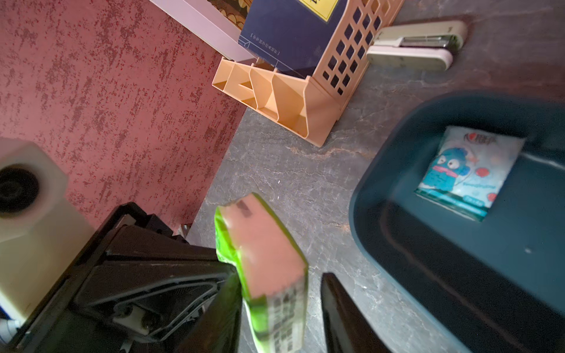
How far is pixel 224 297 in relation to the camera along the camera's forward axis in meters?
0.08

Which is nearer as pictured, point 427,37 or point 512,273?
point 512,273

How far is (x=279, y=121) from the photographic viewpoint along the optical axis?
358 mm

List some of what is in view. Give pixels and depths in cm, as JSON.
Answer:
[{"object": "storage box", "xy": [428, 244], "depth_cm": 20.9}]

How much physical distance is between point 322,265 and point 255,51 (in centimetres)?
31.4

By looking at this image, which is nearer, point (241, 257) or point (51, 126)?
point (241, 257)

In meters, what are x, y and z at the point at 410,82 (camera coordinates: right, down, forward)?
(0.174, -0.110, 0.261)

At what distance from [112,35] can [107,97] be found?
114 millimetres

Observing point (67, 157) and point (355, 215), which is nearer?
point (355, 215)

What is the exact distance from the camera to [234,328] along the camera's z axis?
3.44 inches

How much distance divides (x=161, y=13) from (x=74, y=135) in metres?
0.30

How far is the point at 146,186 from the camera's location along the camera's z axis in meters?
0.55

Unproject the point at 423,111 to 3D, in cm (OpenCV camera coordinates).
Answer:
(13.7, -5.4, 18.7)

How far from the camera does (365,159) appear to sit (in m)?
0.28

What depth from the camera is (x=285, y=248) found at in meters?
0.08

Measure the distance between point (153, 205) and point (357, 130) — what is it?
58.2cm

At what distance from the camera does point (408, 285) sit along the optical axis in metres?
0.17

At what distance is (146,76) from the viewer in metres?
0.44
